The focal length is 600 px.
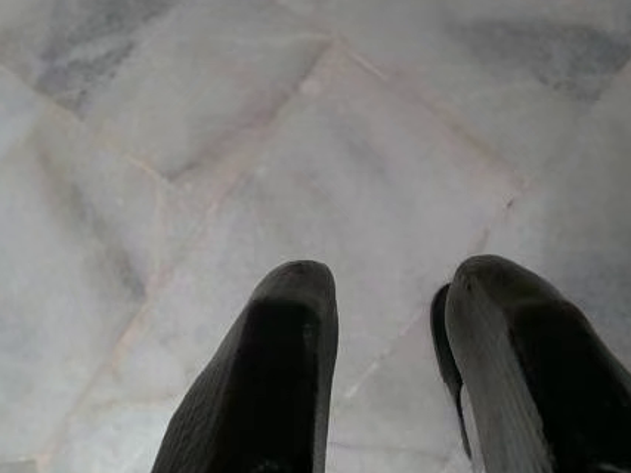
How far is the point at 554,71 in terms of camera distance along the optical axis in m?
0.659

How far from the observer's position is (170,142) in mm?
743

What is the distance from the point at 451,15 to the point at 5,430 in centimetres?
73.1

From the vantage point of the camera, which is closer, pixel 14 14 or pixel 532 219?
pixel 532 219

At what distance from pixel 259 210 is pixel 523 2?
0.384 meters

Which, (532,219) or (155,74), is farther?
(155,74)

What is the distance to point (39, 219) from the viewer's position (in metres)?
0.773

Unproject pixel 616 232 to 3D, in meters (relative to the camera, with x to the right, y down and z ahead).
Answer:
(0.326, -0.004, 0.635)

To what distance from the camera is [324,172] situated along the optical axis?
70.1cm

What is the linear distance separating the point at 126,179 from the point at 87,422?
29.4cm

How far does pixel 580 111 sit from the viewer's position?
0.651m

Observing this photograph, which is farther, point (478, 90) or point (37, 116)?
point (37, 116)

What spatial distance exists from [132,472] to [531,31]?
0.685 m

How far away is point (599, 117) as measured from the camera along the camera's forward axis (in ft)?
2.121

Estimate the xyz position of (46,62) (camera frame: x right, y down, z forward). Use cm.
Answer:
(-34.1, -22.1, 79.0)

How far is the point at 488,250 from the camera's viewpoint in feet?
2.165

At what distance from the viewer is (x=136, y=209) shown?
0.746m

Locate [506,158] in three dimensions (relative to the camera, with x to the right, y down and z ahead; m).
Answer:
(0.212, -0.086, 0.663)

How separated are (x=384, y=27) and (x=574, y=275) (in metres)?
0.354

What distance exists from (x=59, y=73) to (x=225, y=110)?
0.228 m

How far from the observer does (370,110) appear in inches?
27.41
